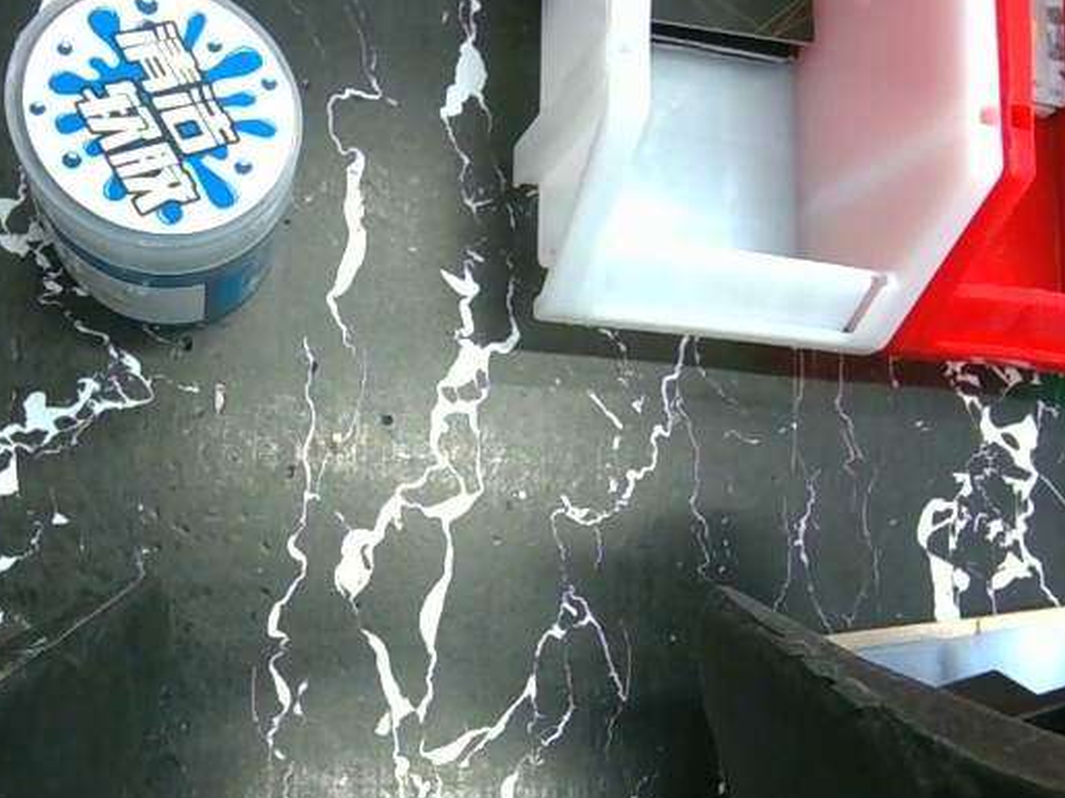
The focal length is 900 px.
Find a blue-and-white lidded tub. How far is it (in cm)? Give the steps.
Location: (154, 139)
Edges: (17, 155), (298, 155)
Span in the image = 298 − 17 = 281 px
Real span ≈ 6.0 cm
Depth = focal length × real span ÷ span in the image = 900 × 6.0 ÷ 281 = 19.2 cm
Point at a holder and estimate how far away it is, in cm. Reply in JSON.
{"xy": [987, 641], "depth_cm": 32.8}
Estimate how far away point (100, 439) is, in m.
0.26
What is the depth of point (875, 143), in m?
0.28
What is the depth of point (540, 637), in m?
0.28
